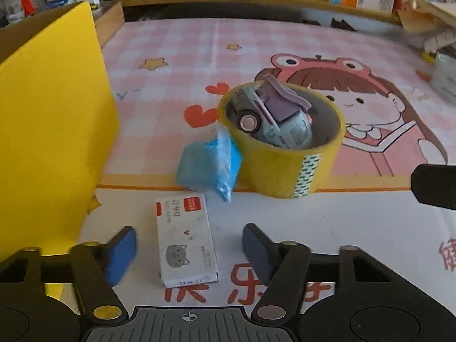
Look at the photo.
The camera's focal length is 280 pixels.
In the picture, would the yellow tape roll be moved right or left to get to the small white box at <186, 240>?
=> left
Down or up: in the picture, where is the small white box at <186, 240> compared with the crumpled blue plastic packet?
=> down
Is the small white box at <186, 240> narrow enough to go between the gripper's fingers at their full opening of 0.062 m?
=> yes
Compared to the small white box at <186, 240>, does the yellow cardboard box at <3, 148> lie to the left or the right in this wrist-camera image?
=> left
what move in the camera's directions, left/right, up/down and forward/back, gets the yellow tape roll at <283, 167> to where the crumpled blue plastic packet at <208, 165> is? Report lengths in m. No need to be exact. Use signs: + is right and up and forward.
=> [-0.05, +0.00, +0.00]
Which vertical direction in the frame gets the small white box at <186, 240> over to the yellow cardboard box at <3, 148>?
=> up
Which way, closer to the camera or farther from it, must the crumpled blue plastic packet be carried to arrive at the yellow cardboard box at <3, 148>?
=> closer
